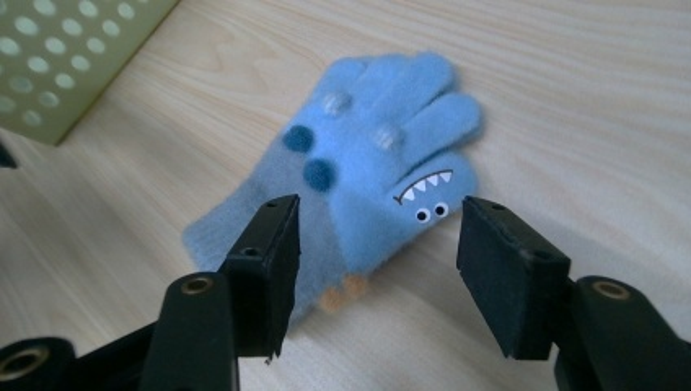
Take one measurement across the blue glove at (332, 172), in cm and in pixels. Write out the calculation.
True span ~ 6.9 cm
Edges: (284, 130), (410, 241)
Apparent span = sqrt((410 - 284)**2 + (241 - 130)**2) = 168 px
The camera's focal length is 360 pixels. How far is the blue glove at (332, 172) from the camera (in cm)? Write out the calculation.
Depth = focal length * true span / apparent span = 360 * 6.9 / 168 = 14.8 cm
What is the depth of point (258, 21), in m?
0.221
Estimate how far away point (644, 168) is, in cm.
12.7
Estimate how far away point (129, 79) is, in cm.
24.4
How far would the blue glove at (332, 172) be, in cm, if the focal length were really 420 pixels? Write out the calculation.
Depth = focal length * true span / apparent span = 420 * 6.9 / 168 = 17.2 cm
